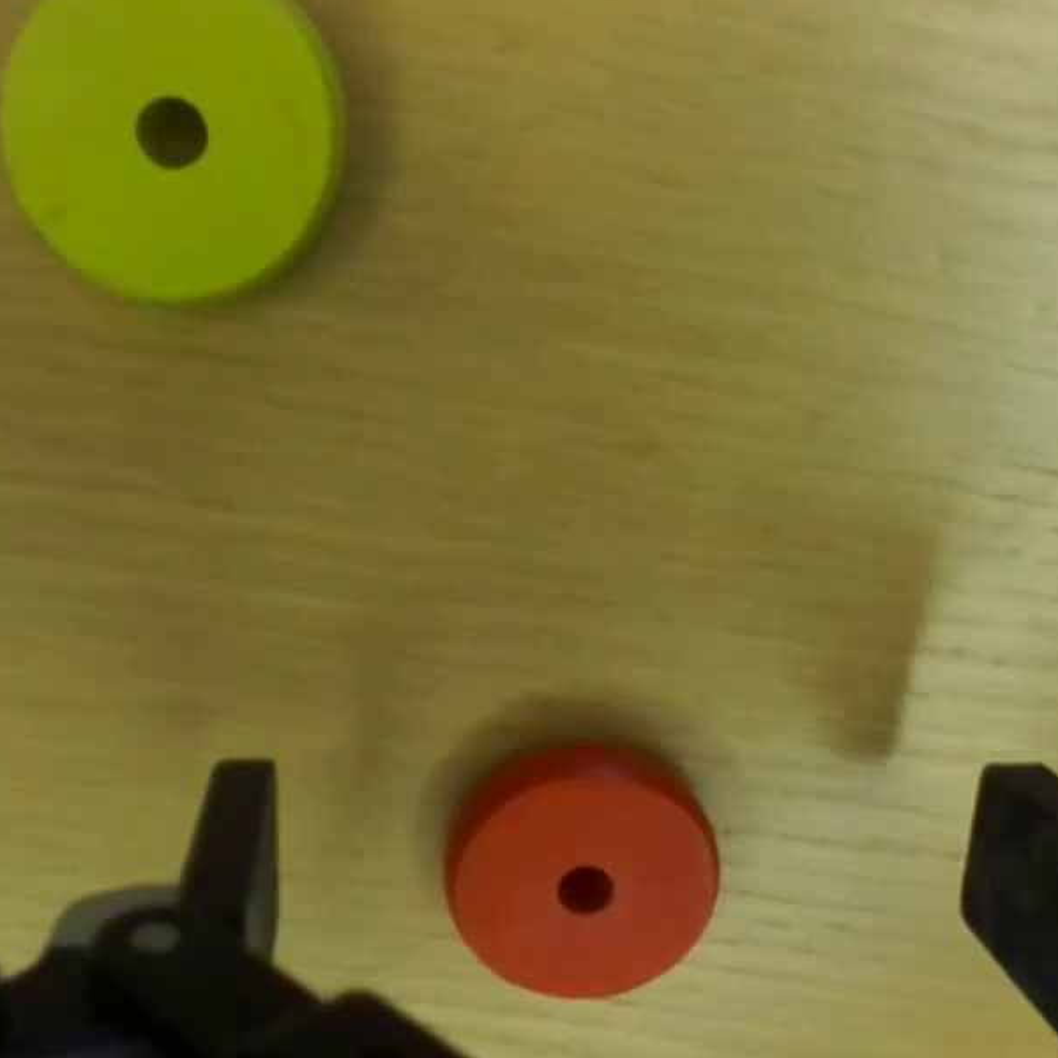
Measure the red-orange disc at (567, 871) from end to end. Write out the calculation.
True span ≈ 3.6 cm
Endpoints: (447, 871), (717, 871)
Span in pixels = 717 − 447 = 270 px
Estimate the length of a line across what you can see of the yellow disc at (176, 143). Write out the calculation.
True span ≈ 3.7 cm
Endpoints: (4, 143), (343, 143)
Span in pixels = 343 − 4 = 339 px
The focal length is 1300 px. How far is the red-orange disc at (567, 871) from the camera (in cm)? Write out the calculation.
Depth = focal length × true span ÷ span in pixels = 1300 × 3.6 ÷ 270 = 17.3 cm
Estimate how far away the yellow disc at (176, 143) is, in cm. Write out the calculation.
Depth = focal length × true span ÷ span in pixels = 1300 × 3.7 ÷ 339 = 14.2 cm
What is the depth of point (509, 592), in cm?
17.0
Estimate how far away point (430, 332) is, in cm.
15.8
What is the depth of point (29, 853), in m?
0.185
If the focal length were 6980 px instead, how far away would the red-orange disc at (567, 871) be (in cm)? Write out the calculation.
Depth = focal length × true span ÷ span in pixels = 6980 × 3.6 ÷ 270 = 93.1 cm
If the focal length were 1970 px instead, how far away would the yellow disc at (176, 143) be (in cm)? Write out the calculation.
Depth = focal length × true span ÷ span in pixels = 1970 × 3.7 ÷ 339 = 21.5 cm
